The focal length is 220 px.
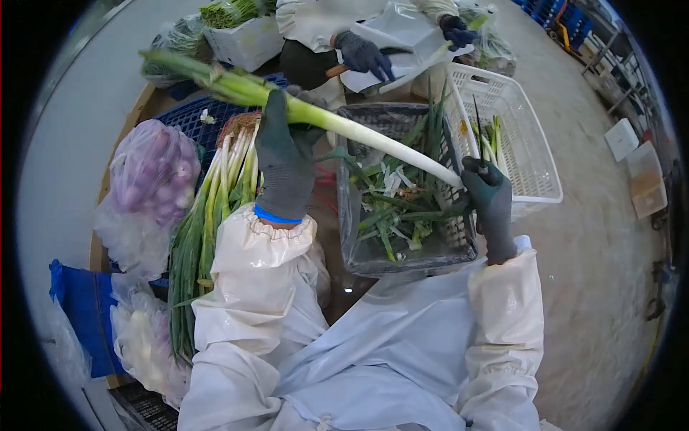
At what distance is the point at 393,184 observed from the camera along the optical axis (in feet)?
2.469

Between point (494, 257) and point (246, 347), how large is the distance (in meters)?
0.386

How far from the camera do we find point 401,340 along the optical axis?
1.171ft

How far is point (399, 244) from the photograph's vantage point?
0.708 meters

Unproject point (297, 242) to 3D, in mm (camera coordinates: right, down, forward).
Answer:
(-63, 29, 252)

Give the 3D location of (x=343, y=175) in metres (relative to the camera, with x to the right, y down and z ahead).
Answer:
(-0.019, -0.113, 0.580)

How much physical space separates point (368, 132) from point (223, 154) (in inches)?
24.70

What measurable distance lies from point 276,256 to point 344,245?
299 millimetres

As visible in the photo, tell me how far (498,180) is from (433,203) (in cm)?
42.3

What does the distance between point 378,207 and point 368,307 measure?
1.163 feet

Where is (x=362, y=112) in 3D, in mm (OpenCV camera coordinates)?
(34, -326, 628)

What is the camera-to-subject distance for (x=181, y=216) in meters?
0.681

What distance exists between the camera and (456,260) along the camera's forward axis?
1.607 ft

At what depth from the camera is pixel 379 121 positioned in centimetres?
66.5

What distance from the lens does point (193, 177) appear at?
0.657 m

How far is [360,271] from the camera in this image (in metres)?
0.502

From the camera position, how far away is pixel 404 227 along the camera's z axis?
0.764m
